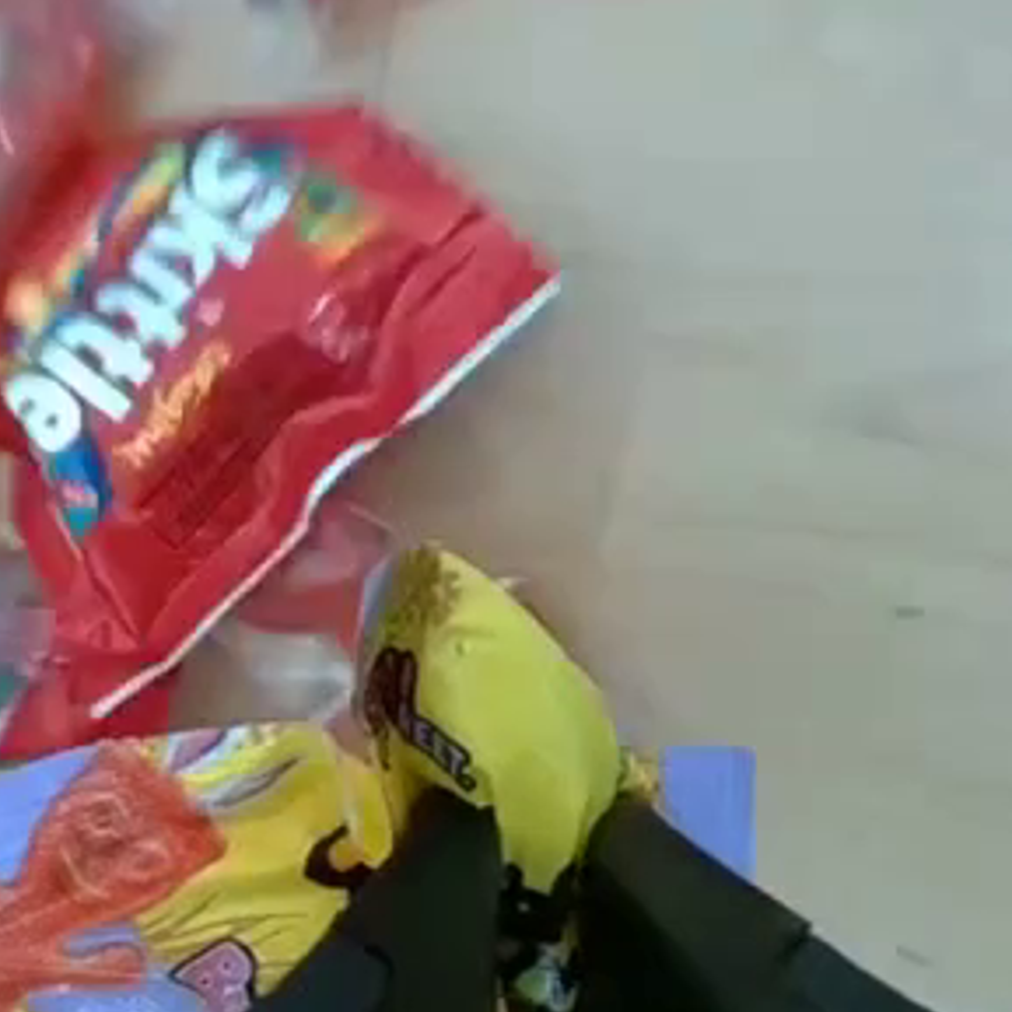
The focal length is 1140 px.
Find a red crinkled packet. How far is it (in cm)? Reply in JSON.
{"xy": [260, 281], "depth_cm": 14.2}
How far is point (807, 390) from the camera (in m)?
0.157
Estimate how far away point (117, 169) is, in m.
0.147
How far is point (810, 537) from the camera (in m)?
0.161
